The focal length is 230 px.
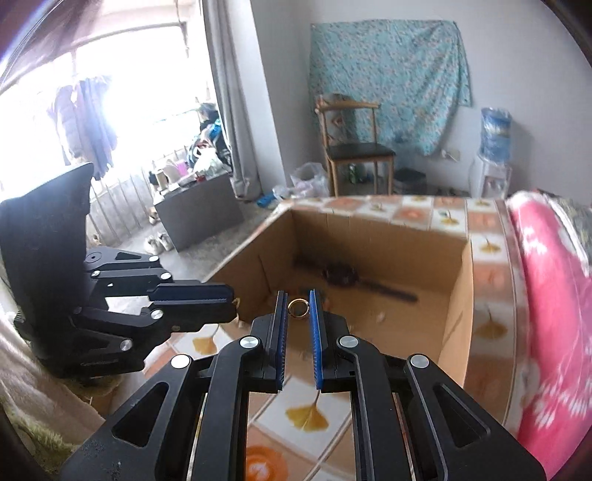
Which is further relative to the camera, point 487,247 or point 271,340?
point 487,247

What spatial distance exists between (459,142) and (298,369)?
1882 mm

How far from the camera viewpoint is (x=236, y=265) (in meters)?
0.305

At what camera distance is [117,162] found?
5.272 feet

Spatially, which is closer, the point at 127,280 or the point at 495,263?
the point at 127,280

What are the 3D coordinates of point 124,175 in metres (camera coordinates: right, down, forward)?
(-1.806, -0.682, 1.704)

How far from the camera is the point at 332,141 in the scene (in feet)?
5.551

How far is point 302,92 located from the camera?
164.5cm

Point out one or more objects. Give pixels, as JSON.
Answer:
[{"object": "gold ring", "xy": [296, 308]}, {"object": "cardboard box", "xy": [454, 296]}]

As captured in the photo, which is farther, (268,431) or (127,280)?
(268,431)

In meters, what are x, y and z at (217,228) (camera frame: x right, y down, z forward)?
(-0.609, -0.106, 1.541)

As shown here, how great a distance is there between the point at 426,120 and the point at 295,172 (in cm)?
115.1

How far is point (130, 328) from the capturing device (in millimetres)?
88

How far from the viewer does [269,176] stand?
1814 mm

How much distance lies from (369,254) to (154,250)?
1.649m

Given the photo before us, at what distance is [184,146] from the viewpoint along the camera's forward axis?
87.27 inches

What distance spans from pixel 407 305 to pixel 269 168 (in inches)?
65.48

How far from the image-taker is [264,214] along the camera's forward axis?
5.485ft
